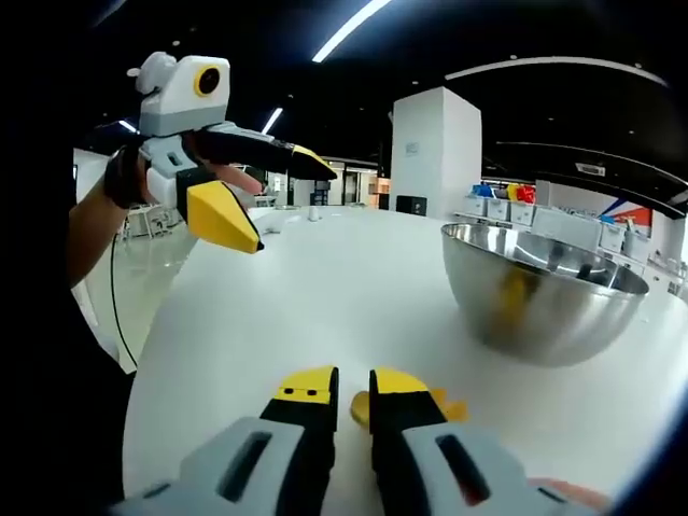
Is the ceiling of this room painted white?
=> No, the ceiling is dark.
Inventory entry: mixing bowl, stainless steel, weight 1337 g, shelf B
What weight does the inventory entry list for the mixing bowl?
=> The entry lists a weight of 1337 g.
What is the depth value of the white pillar at column 436, row 150, in millimeters? Format: JSON
=> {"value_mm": 2461}
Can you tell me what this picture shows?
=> A gripper with yellow-tipped fingers reaches over a white table toward a small orange-yellow item near a shiny metal bowl, while a hand at the left holds another yellow-tipped gripper in a large bright room with a dark ceiling.
How far does the stainless steel bowl at column 547, row 290 sit from the point at column 545, row 283, in millimeters? Format: JSON
=> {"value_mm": 4}
